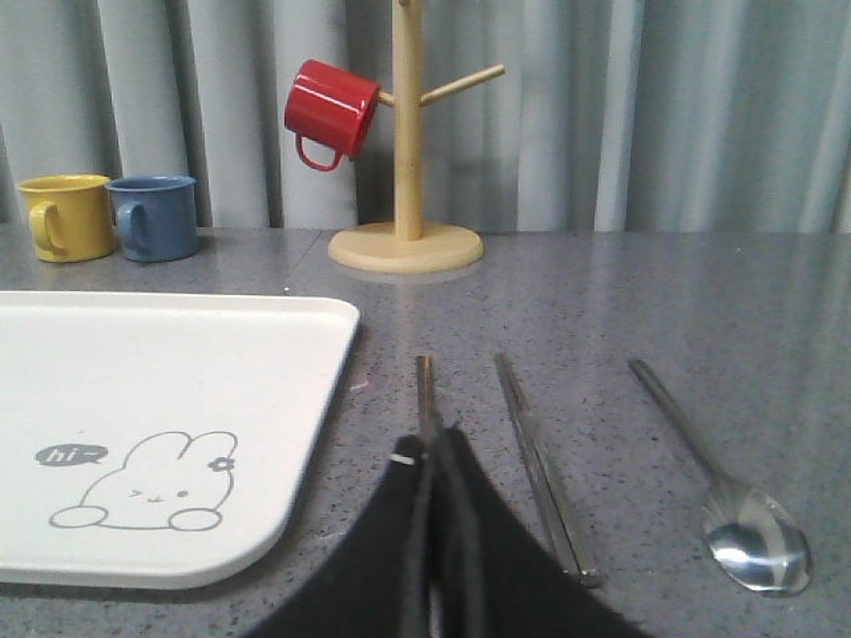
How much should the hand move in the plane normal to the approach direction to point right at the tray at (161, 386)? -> 5.9 in to the left, then 4.0 in down
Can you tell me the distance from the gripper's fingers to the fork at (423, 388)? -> 9.8 in
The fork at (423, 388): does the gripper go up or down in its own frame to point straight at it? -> down
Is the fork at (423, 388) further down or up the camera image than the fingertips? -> up
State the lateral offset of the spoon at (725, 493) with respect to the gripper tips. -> 4.9 in to the right
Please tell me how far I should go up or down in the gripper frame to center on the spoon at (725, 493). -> 4.0 in down
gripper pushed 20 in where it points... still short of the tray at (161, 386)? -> no
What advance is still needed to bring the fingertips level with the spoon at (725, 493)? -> 5.3 in
